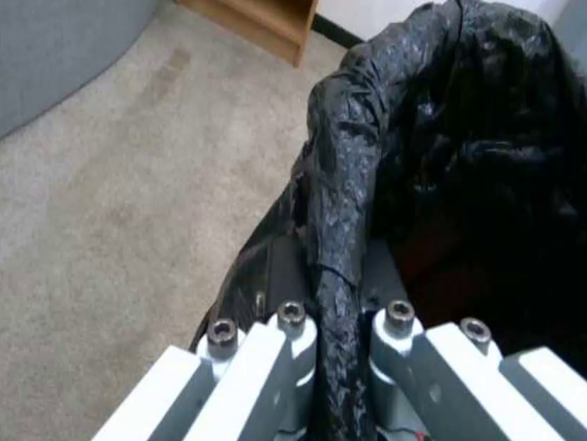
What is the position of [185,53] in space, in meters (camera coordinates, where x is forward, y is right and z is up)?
(0.884, -0.272, 0.316)

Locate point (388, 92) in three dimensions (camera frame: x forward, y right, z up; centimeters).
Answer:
(13.0, 3.6, 3.6)

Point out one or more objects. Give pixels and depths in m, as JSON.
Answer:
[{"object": "bin", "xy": [491, 148], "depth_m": 0.180}]

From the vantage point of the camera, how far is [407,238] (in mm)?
201

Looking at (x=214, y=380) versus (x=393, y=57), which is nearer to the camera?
(x=214, y=380)

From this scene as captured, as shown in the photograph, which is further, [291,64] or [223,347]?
[291,64]

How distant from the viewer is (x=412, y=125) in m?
0.16

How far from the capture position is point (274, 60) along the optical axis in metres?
1.06

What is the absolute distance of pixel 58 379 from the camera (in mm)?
382

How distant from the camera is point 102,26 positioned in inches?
26.28

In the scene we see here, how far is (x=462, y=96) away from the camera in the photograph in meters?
0.16

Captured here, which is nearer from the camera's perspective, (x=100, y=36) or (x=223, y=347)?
(x=223, y=347)

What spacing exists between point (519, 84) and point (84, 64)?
71.7 cm

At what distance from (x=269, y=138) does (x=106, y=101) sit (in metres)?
0.34

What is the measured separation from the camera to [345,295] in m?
0.09

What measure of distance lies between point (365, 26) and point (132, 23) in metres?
0.85

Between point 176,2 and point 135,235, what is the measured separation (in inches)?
28.15

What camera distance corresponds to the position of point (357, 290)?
0.10 m
